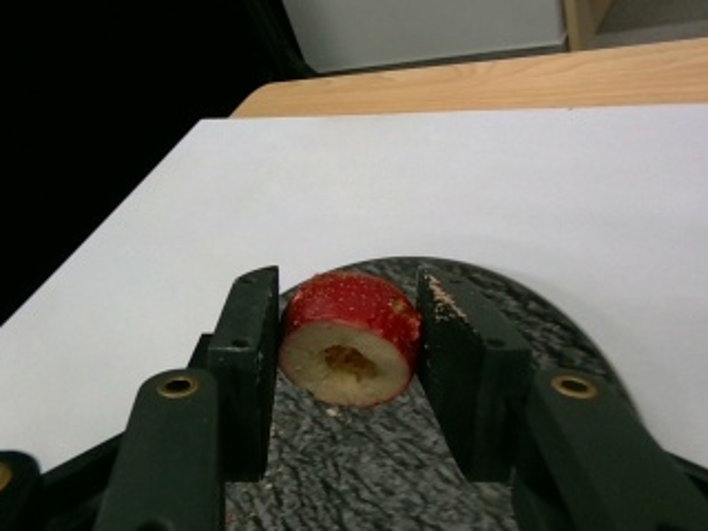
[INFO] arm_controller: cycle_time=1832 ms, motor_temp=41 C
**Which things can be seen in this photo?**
A cut red fruit-like piece, gripper jaws, a dark round plate, a white sheet, a wooden surface

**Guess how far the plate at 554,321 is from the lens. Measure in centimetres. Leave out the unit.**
19.7

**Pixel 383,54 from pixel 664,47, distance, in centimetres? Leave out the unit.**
106.8

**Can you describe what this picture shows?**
A dark two-jawed gripper holds a red-skinned, pale-fleshed cut piece of what looks like fruit above a dark, round, textured plate.

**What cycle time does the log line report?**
1832 ms

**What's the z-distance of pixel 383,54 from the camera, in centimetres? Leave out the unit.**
130.5

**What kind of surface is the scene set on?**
The scene is set on a light wooden table covered with a white sheet.

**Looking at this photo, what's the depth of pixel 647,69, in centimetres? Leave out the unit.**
32.6

